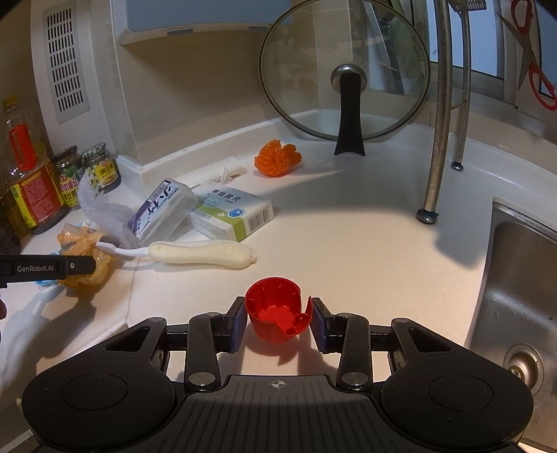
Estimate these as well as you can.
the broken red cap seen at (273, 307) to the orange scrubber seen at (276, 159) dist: 30 centimetres
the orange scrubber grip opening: 7 centimetres
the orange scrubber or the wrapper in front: The wrapper
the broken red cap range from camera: 15 centimetres
